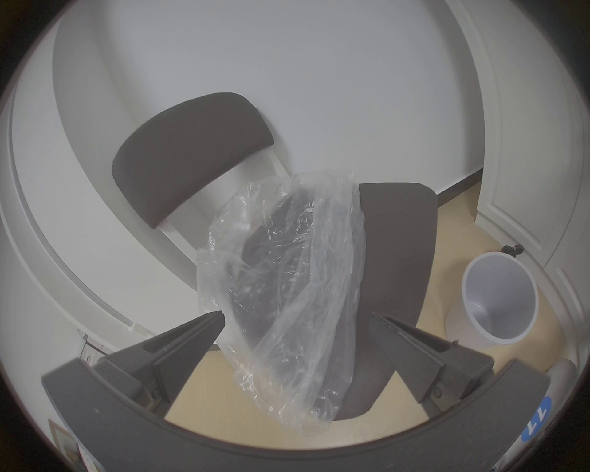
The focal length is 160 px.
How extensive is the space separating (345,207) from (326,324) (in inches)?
6.89

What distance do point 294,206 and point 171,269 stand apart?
0.34 metres

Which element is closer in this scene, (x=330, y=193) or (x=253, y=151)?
(x=330, y=193)

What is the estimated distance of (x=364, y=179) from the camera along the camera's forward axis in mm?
563

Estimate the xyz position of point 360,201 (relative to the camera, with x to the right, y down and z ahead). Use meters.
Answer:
(0.127, -0.070, 0.289)

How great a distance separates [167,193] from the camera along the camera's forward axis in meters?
0.26

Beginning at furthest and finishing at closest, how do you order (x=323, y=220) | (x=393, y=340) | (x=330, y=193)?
1. (x=330, y=193)
2. (x=323, y=220)
3. (x=393, y=340)

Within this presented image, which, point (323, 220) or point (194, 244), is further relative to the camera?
point (194, 244)

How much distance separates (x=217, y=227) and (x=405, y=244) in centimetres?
27.5

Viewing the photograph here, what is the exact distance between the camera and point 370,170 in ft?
1.77

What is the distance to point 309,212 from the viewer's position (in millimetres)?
269

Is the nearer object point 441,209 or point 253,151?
point 253,151

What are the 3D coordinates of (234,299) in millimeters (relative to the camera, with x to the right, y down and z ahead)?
(-75, 76, 181)

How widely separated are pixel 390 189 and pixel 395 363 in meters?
0.31

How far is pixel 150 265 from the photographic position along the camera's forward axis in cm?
31.4

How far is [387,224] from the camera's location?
0.22 m

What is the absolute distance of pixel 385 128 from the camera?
45.0cm

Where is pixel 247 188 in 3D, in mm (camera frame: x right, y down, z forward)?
(-88, -90, 280)

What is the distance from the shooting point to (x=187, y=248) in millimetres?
322

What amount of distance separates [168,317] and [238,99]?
0.76 m

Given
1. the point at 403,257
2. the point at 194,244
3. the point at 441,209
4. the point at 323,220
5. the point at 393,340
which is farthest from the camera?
the point at 441,209

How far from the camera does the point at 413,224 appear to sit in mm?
201

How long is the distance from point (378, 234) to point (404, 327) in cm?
17.5
